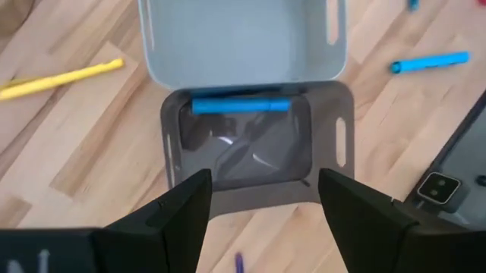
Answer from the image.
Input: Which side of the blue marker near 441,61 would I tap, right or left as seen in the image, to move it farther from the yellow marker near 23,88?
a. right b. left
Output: b
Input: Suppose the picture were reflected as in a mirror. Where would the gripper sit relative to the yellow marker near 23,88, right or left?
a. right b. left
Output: b
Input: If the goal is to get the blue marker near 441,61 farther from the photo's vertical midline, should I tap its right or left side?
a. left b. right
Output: a
